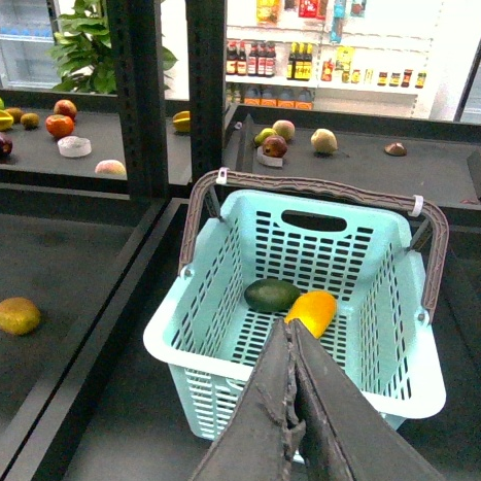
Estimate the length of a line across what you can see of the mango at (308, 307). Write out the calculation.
True span ≈ 6.6 cm
Edge pixels: (296, 300), (330, 321)
Span in the image = √((330 - 296)² + (321 - 300)²) = 40 px
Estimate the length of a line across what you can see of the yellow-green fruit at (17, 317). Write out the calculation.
True span ≈ 6.4 cm
Edge pixels: (17, 297), (17, 335)
Span in the image = 335 - 297 = 38 px
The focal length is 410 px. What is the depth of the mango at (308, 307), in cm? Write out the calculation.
Distance from the camera = focal length · true span / span in the image = 410 · 6.6 / 40 = 67.7 cm
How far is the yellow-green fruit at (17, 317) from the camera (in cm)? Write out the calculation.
Distance from the camera = focal length · true span / span in the image = 410 · 6.4 / 38 = 69.1 cm
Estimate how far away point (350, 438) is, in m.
0.063
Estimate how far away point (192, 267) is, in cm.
50.7
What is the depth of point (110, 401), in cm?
57.4
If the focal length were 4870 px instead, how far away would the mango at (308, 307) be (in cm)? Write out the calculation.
Distance from the camera = focal length · true span / span in the image = 4870 · 6.6 / 40 = 803.5 cm
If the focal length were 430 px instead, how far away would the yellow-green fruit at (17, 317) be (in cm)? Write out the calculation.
Distance from the camera = focal length · true span / span in the image = 430 · 6.4 / 38 = 72.4 cm
